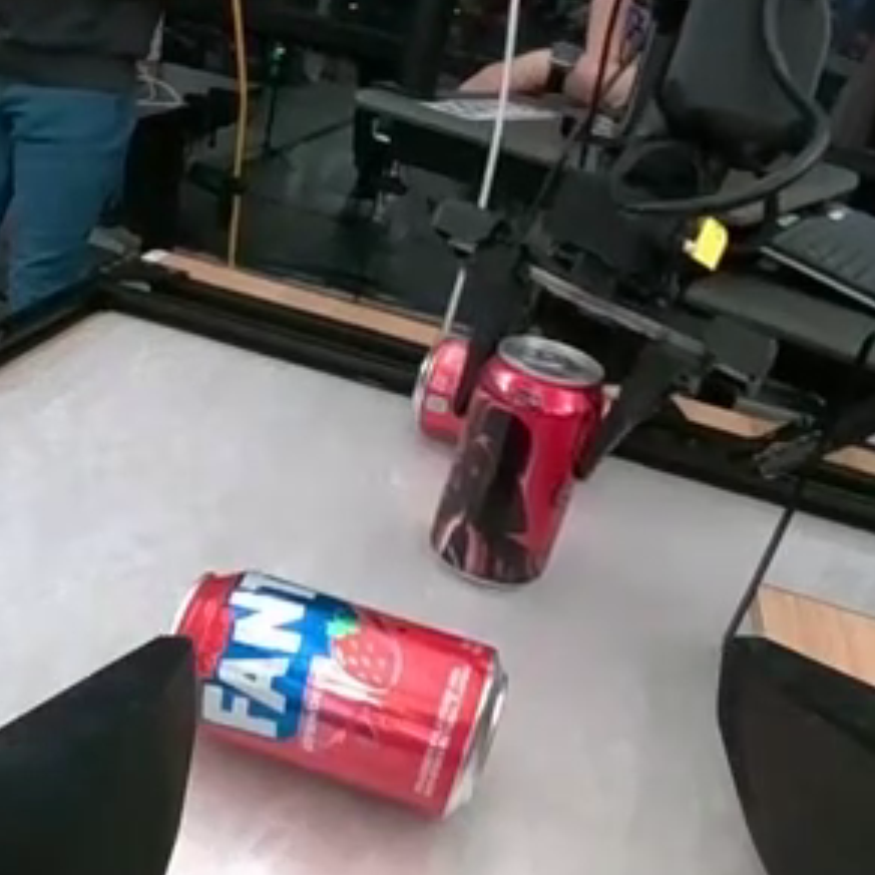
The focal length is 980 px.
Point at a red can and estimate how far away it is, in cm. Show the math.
Position in the image: (539, 392)
Edge pixels: (474, 580), (558, 345)
Span in pixels = √((558 - 474)² + (580 - 345)²) = 250 px
Real span ≈ 12.8 cm
Distance from the camera = focal length × real span / span in pixels = 980 × 12.8 / 250 = 50.2 cm
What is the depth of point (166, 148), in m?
2.20
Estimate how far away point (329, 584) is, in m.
0.49
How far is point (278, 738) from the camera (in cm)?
35.3
